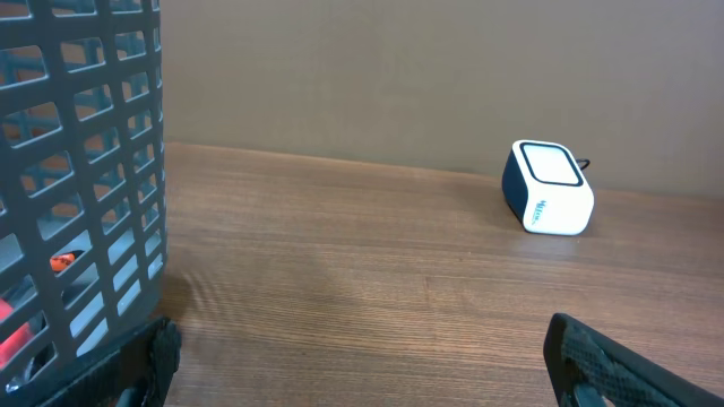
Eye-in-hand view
Query: Check whether the distance from the camera to the spot at pixel <580, 70> exceeds 30 centimetres. (Y/N)
Result: Y
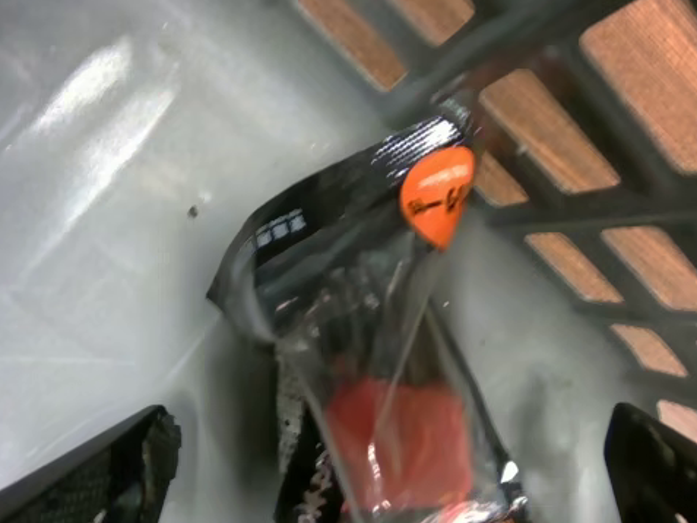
Query: Check whether the distance from the camera to the spot at pixel <374, 284> exceeds 6 centimetres. (Y/N)
Result: Y
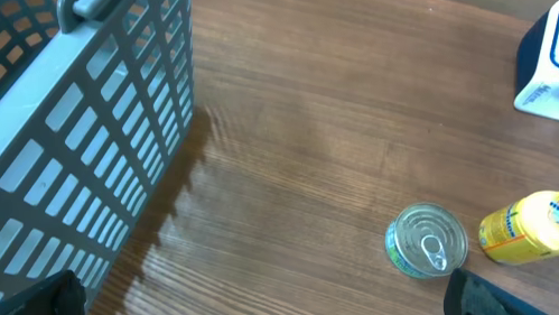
Query: Check whether the distance from the camera to the spot at pixel <222, 266> exceeds 87 centimetres. (Y/N)
Result: N
